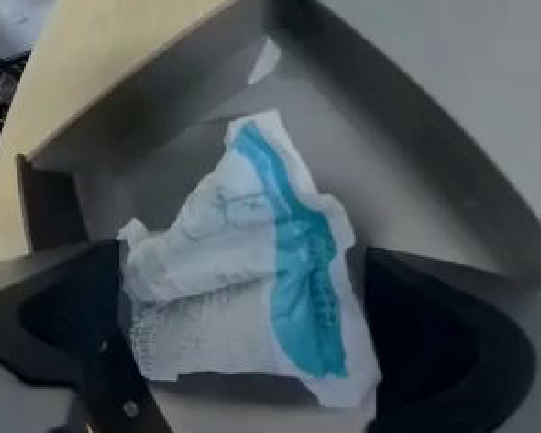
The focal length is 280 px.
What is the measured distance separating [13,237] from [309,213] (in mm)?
203

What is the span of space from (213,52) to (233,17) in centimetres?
2.0

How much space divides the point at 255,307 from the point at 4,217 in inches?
8.11

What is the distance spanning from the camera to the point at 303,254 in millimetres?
82

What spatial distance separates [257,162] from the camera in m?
0.08

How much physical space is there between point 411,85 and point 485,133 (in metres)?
0.03

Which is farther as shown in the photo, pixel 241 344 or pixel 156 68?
pixel 156 68

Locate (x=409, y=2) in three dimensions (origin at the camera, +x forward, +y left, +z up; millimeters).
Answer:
(72, -51, 69)

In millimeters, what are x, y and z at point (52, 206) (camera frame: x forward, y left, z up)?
(126, 115, -2)

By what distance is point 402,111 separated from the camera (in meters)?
0.09

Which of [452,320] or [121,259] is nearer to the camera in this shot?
[452,320]

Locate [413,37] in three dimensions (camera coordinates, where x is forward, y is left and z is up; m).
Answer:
(0.072, -0.048, 0.053)

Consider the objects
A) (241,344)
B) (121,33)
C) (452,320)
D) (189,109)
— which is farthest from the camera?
(121,33)

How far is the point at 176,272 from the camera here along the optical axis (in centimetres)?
8.2

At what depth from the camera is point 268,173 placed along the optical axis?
8.2cm

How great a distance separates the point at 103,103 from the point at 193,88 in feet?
0.15

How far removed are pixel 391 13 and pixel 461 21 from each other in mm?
25

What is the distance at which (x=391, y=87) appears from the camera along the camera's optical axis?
84 millimetres

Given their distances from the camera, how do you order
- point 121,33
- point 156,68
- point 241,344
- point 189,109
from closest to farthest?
point 241,344 → point 156,68 → point 189,109 → point 121,33

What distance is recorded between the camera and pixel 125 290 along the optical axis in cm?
8.8

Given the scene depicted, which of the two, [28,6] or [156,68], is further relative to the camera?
[28,6]

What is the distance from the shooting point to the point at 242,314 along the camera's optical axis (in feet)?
0.26

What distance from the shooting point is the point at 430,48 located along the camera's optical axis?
7.0 centimetres
